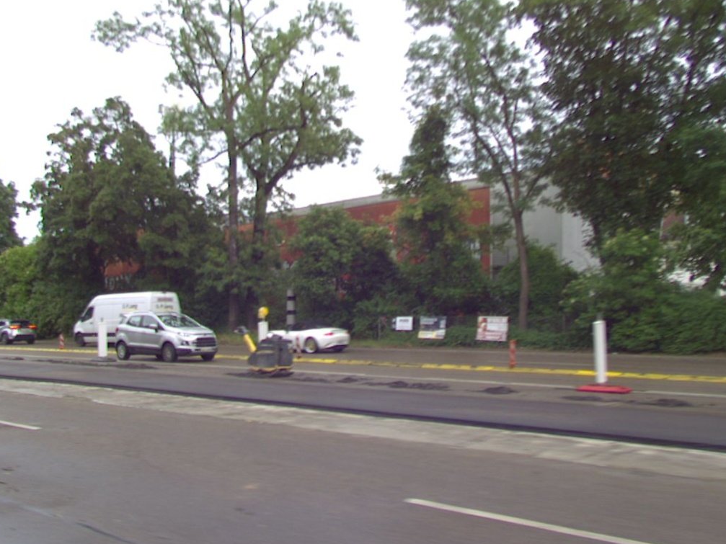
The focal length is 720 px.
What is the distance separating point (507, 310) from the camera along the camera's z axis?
2888 centimetres

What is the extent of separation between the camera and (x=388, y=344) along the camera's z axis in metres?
28.5

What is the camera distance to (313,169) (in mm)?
40472

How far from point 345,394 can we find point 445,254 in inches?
640

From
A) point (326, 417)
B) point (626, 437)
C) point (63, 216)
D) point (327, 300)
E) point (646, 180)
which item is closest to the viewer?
point (626, 437)

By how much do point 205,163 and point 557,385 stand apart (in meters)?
22.6

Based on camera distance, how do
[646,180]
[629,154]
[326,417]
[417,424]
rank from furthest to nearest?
[646,180], [629,154], [326,417], [417,424]

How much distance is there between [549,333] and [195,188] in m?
19.8

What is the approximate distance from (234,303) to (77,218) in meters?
9.95

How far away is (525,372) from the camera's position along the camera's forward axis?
1752 centimetres

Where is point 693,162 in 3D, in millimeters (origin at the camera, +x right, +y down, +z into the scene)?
(9477, -3047, 21528)

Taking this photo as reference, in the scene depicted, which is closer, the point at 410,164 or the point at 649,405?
the point at 649,405

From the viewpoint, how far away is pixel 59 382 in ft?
54.0

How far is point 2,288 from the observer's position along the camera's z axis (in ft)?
155

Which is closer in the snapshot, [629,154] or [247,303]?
[629,154]

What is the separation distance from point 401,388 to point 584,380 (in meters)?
4.36

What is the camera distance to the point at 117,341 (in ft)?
77.7

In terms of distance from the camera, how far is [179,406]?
12280 mm

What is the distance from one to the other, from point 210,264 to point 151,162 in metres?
8.39

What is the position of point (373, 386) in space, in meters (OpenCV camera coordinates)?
(0.20, 2.23, 14.35)

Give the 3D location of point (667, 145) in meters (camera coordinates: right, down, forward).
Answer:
(10.21, -4.09, 25.18)

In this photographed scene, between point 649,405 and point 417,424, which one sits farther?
point 649,405

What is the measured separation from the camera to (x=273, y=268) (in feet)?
119
